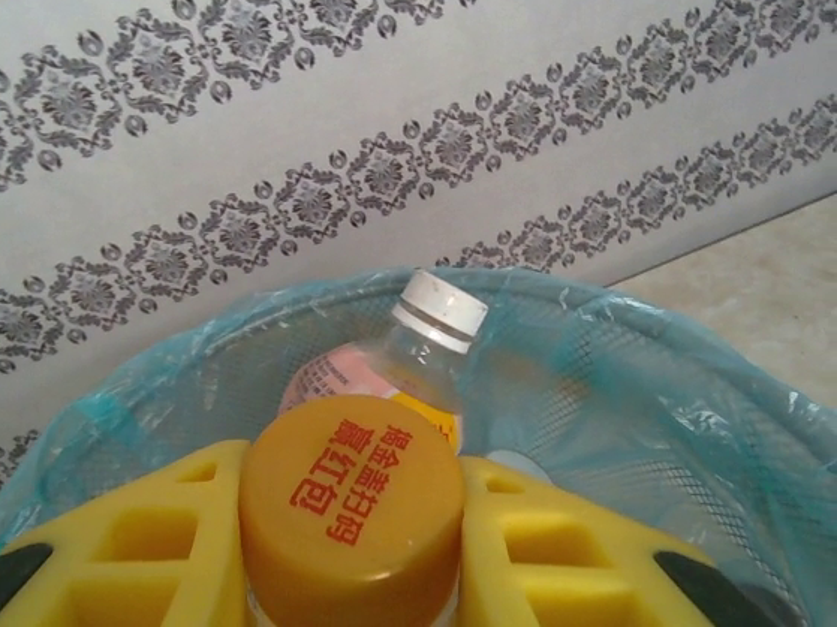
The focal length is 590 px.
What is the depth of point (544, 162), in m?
0.49
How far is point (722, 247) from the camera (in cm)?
57.3
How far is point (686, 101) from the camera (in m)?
0.50
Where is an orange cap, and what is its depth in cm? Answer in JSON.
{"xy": [352, 484], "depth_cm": 7.9}
